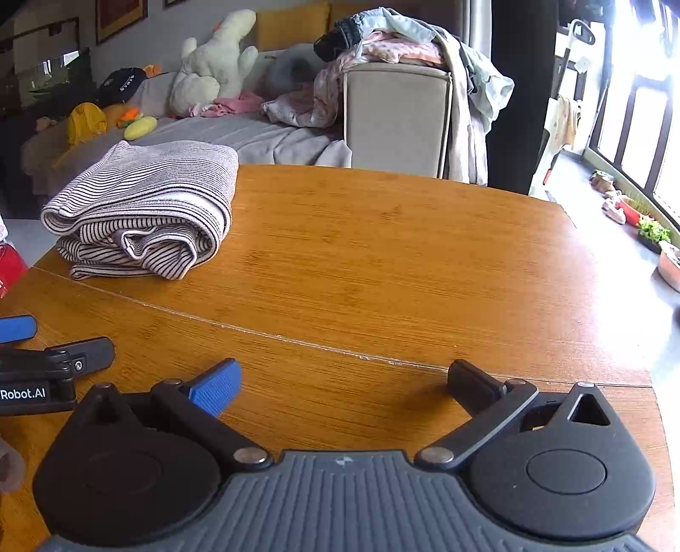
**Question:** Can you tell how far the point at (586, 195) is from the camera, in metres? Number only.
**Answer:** 1.869

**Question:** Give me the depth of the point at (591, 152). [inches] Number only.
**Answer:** 98.2

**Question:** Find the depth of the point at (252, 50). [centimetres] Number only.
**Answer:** 104.0

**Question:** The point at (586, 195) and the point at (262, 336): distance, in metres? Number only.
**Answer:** 2.694

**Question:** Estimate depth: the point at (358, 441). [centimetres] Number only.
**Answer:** 13.1

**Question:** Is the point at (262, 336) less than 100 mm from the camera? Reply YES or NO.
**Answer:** NO

